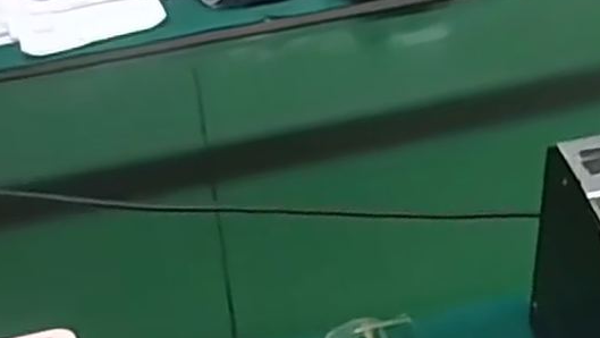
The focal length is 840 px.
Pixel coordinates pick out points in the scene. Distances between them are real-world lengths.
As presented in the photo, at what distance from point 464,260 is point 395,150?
0.188 meters

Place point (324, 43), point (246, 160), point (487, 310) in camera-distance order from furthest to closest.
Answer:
point (324, 43)
point (246, 160)
point (487, 310)

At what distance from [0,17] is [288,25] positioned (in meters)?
0.295

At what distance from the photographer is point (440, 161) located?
26.59 inches

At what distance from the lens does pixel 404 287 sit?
0.524 meters

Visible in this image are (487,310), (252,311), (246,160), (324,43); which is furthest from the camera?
(324,43)

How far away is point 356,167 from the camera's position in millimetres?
670

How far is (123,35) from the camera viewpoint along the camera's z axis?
816 millimetres

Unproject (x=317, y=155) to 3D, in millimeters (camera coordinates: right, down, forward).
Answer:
(14, -11, 692)

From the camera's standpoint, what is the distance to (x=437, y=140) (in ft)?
2.328

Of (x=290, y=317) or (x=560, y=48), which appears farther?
(x=560, y=48)

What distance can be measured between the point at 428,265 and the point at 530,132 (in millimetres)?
233

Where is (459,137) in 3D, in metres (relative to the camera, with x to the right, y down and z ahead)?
(0.137, -0.027, 0.709)

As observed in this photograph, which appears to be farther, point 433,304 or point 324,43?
point 324,43

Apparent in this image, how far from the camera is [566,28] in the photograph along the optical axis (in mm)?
881

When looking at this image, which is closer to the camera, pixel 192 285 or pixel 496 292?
pixel 496 292

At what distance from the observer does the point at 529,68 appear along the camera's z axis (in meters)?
0.890

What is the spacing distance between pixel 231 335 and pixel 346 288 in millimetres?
78

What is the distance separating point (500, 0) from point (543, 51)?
75mm

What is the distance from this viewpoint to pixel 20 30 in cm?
83.9

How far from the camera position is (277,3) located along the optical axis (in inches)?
33.05

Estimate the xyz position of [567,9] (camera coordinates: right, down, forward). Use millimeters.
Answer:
(286, -170, 873)

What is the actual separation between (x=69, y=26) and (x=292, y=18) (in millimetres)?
217
